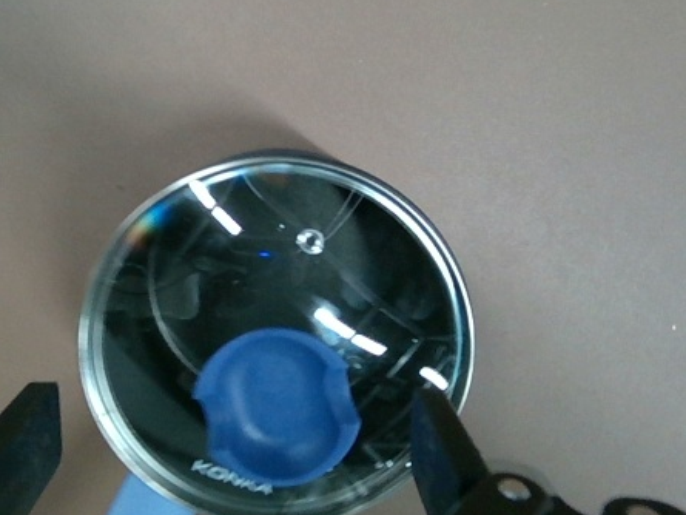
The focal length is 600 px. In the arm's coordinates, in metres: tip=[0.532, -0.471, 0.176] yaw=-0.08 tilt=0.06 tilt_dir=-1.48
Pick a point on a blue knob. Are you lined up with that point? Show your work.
Blue knob: at (273, 406)
Spot straight below the gripper: (244, 347)
Error right in the image ~ 0.011 m
Error up in the image ~ -0.021 m
Image right, in the arm's axes = (cos(yaw), sin(yaw)) = (cos(-0.08), sin(-0.08)) = (0.997, -0.080)
Image up, in the arm's axes = (-sin(yaw), cos(yaw)) = (0.080, 0.997)
Move = error right * image right + error up * image up = 0.011 * (0.997, -0.080) + (-0.021) * (0.080, 0.997) = (0.009, -0.022) m
New position = tip + move = (0.532, -0.471) + (0.009, -0.022) = (0.541, -0.493) m
Distance to move = sqrt(0.009**2 + (-0.022)**2) = 0.024 m
Lined up (within 0.02 m)? 0.024 >= 0.02, so no
